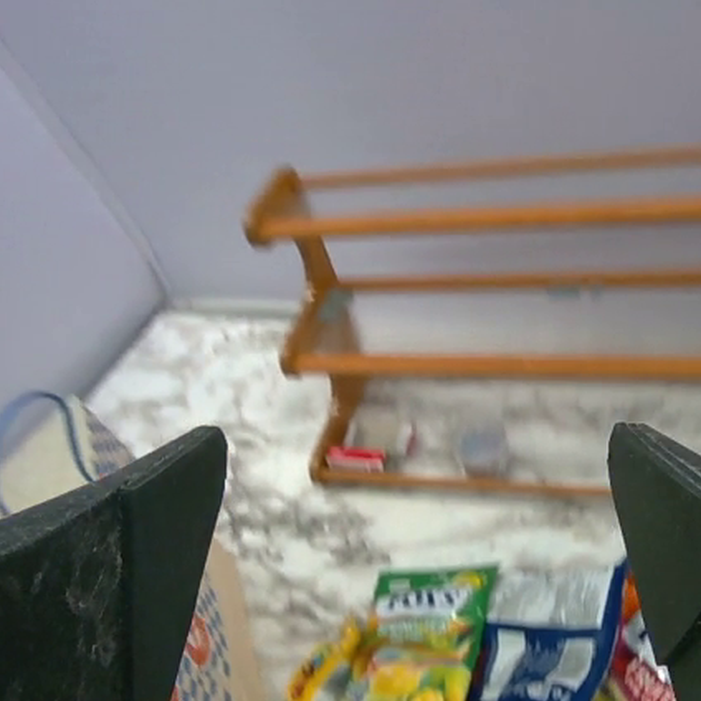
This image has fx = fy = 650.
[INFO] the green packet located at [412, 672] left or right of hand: left
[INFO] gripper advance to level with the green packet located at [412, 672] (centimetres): 5.7
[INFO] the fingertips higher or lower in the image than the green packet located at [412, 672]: higher
